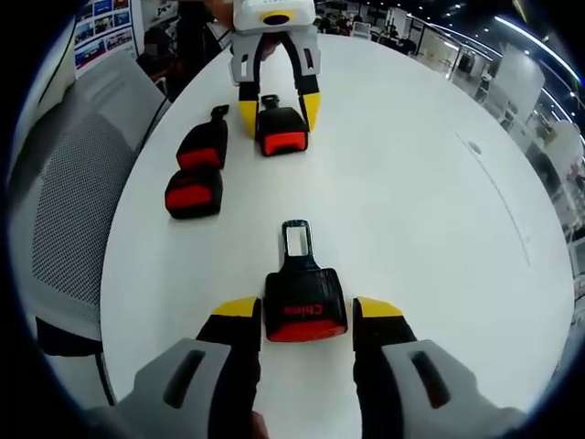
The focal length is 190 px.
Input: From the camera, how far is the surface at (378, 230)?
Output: 16.6 cm
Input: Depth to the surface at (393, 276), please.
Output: 14.3 cm
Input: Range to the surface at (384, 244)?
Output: 15.8 cm
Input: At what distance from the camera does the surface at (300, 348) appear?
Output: 11.3 cm
